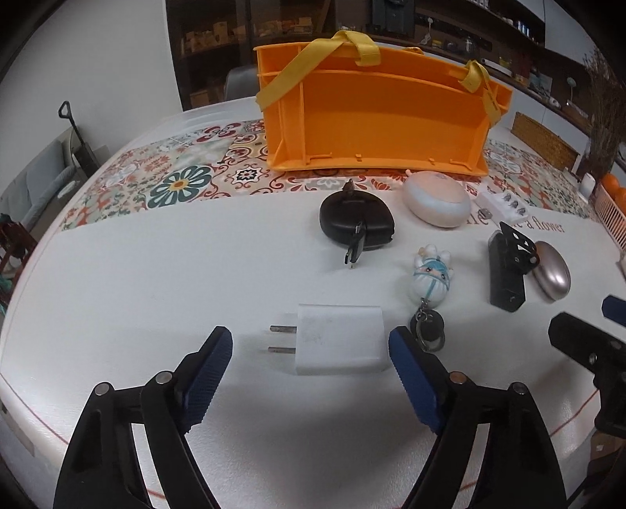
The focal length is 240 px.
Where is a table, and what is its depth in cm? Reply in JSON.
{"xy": [157, 275], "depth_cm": 17.2}
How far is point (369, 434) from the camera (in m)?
0.101
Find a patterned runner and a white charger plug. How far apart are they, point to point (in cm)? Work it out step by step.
Patterned runner: pixel (175, 176), depth ≈ 27.7 cm
White charger plug: pixel (338, 338), depth ≈ 11.6 cm
Difference in the image plane ≈ 25.5 cm
Depth difference = 27.7 - 11.6 = 16.1 cm
Straight-line distance = √(difference in the image plane² + depth difference²) = √(25.5² + 16.1²) = 30.2 cm
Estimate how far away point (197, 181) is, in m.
0.262
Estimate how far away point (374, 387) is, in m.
0.118
